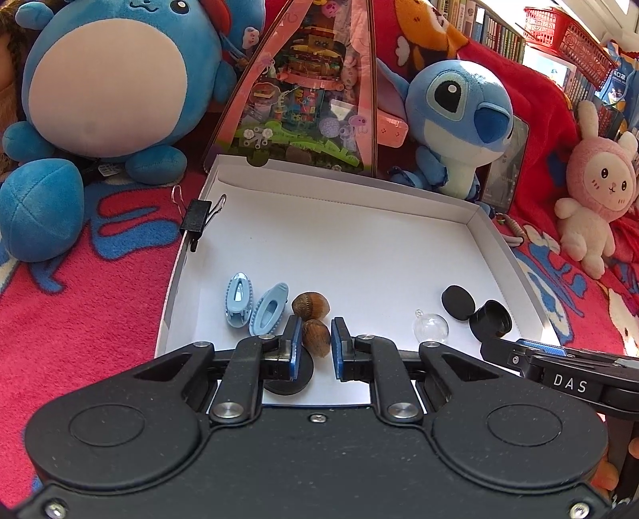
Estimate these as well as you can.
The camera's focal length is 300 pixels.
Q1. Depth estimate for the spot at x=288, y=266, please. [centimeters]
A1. about 21.9 centimeters

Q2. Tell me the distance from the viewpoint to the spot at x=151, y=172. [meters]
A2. about 0.238 meters

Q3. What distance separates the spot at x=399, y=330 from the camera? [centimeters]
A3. about 20.6 centimeters

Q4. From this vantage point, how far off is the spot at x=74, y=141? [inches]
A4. about 6.9 inches

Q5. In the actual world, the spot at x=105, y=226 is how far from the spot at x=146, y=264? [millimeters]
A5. about 62 millimeters

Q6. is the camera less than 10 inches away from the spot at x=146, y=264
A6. yes

